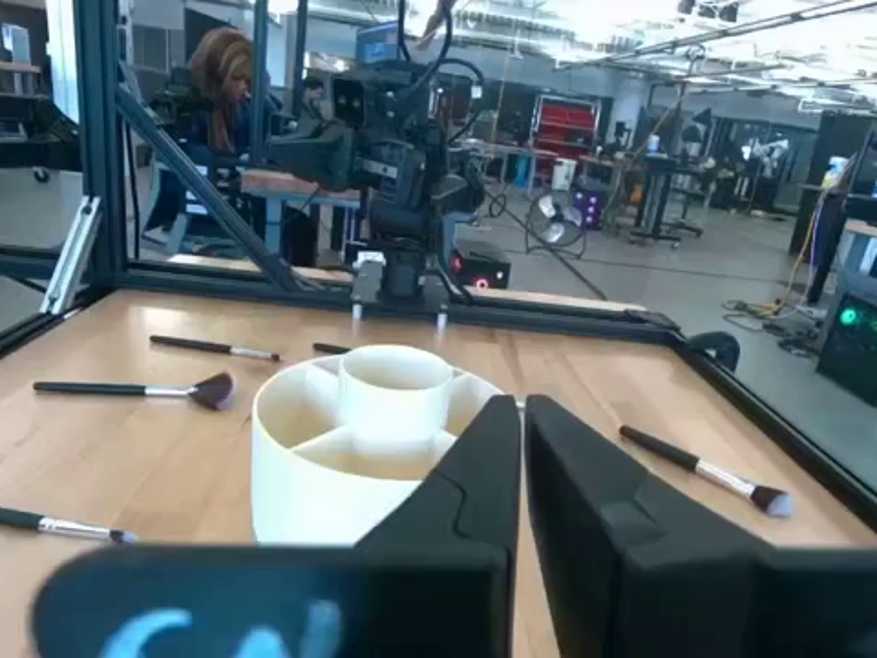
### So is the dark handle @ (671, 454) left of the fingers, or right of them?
right

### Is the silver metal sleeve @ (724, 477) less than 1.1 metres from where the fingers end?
yes

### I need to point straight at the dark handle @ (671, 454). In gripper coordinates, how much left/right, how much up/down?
right 18.2 centimetres, then down 22.3 centimetres

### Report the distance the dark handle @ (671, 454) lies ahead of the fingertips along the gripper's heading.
34.4 centimetres

